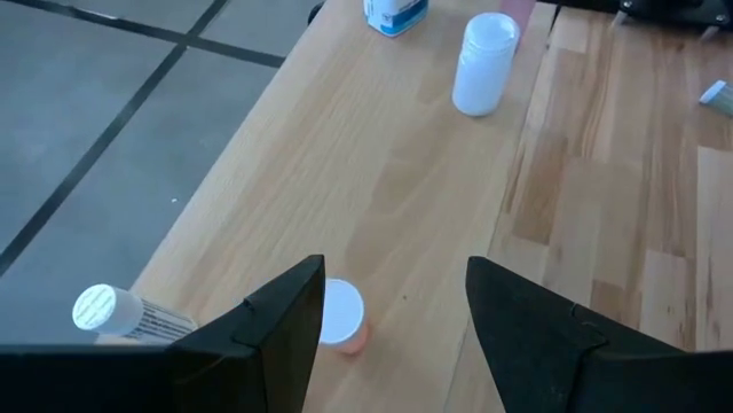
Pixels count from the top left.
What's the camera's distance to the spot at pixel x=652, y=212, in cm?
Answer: 37.9 centimeters
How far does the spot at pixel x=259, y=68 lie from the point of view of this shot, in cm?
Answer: 172.2 centimeters
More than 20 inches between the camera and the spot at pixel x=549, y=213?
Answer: no
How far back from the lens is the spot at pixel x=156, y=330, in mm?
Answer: 175 millimeters
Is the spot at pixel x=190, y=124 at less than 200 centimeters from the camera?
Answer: yes
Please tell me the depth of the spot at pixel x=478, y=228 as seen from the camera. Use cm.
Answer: 22.5 centimeters
